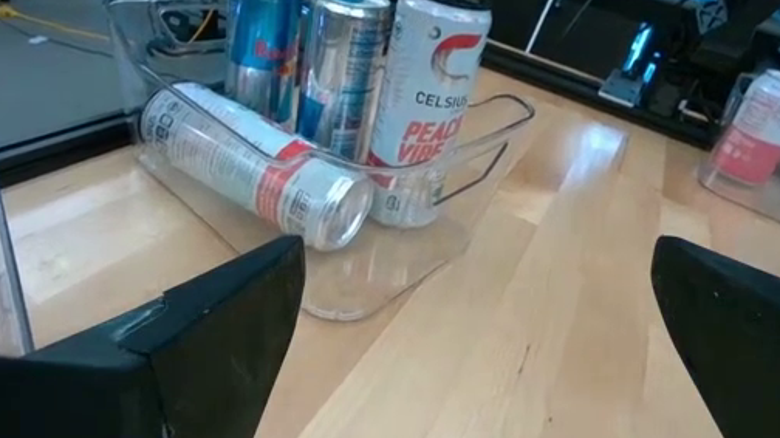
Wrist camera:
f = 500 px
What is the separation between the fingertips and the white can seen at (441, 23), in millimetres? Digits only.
192
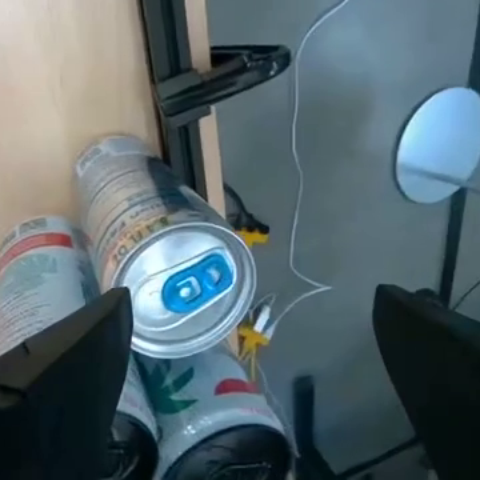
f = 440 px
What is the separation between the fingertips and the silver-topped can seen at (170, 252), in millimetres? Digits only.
44
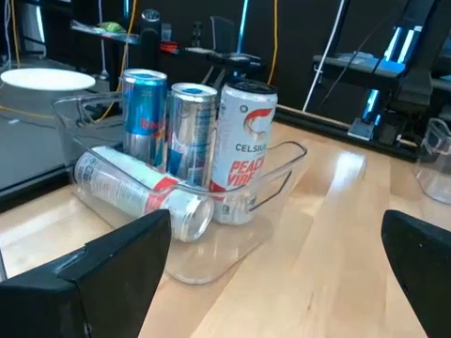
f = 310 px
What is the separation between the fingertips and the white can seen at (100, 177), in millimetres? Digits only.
274
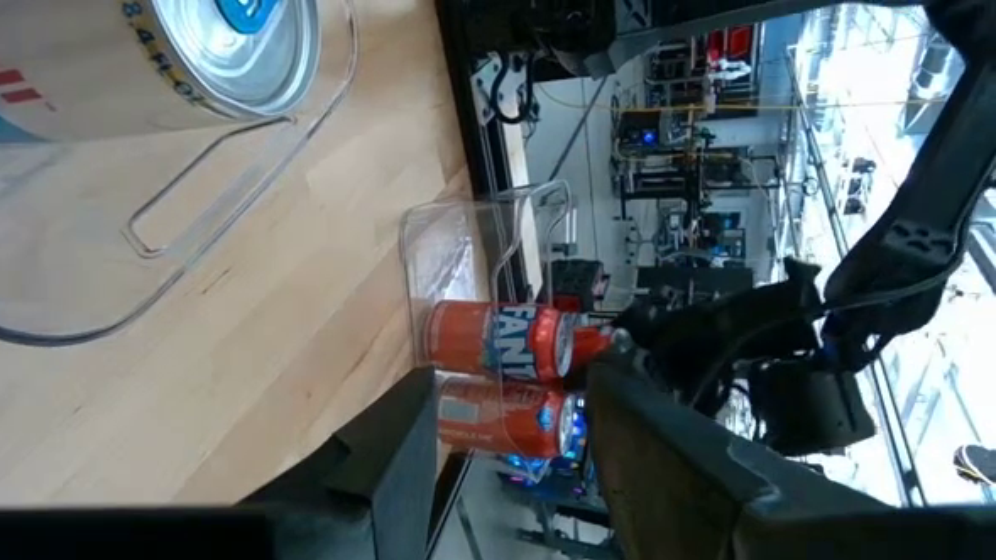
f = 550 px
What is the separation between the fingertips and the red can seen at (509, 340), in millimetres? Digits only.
353
